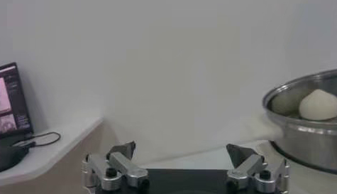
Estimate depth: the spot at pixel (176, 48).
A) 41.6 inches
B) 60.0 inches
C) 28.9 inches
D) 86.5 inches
C
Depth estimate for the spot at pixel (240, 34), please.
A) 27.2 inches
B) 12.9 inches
A
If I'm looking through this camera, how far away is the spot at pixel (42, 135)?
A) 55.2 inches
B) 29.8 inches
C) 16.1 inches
B
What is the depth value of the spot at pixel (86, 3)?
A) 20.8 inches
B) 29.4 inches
B
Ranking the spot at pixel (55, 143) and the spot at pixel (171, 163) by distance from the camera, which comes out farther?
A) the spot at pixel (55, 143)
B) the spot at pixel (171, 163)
B
